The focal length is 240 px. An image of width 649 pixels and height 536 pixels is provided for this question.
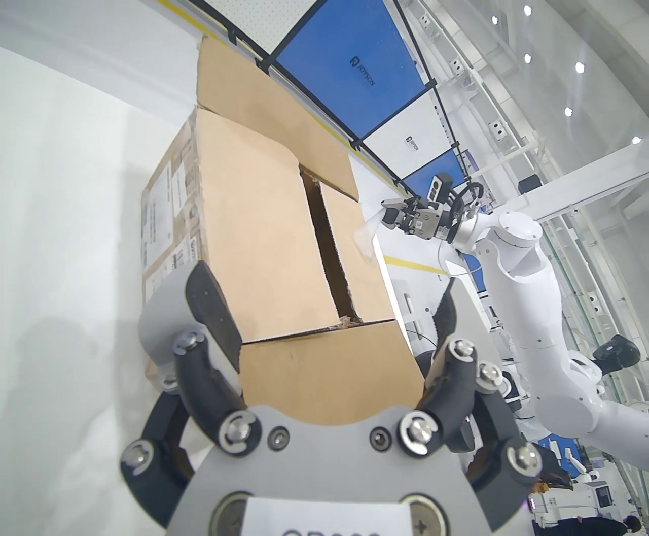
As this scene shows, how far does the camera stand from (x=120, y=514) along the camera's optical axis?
0.191 m

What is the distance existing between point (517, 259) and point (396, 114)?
123.62 inches

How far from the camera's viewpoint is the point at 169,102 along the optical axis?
3.749ft

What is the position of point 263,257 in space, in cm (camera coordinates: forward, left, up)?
(21.8, 6.0, 1.0)

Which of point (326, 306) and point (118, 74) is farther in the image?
point (118, 74)

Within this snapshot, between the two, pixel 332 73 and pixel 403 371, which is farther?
pixel 332 73

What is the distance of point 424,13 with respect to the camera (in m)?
4.493

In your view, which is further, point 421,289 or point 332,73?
point 421,289

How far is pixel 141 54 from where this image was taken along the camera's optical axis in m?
1.093

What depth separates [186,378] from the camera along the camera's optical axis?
2.76 inches

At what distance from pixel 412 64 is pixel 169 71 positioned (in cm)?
223.9

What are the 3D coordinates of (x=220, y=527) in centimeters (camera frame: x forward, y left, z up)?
(4.6, 2.3, -5.4)

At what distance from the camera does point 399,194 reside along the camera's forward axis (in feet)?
14.302

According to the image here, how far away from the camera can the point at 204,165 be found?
8.26 inches

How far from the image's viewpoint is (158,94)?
110.3 centimetres

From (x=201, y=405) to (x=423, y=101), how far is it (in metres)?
3.558

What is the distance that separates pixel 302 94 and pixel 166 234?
9.074 feet
